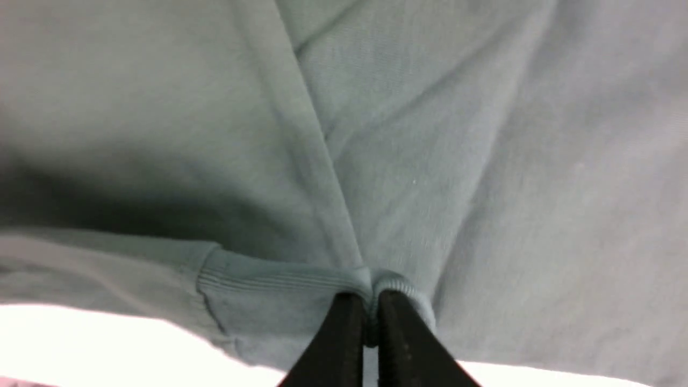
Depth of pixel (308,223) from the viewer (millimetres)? 164
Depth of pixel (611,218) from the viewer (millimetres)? 171
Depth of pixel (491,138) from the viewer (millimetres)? 155
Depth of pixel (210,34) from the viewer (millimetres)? 136
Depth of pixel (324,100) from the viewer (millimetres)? 148
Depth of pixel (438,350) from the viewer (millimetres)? 88
